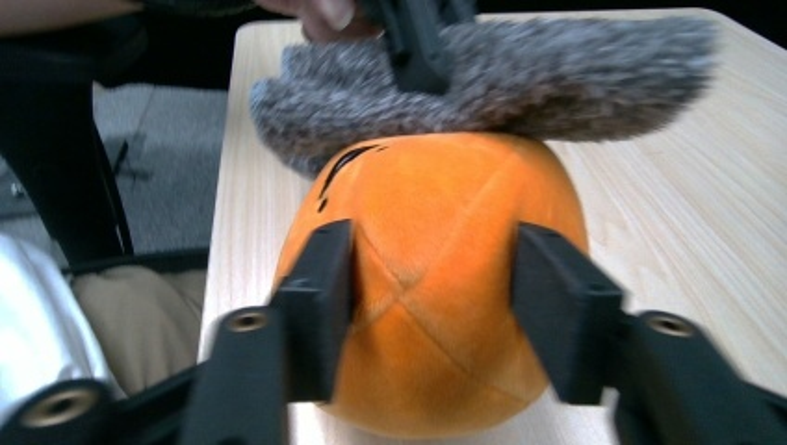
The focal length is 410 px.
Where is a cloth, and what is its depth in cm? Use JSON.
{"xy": [589, 78], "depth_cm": 11.2}
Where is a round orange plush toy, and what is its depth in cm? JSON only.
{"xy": [435, 193], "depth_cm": 9.5}
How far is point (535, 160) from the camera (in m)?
0.113
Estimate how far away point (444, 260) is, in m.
0.090
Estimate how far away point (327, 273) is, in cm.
7.4
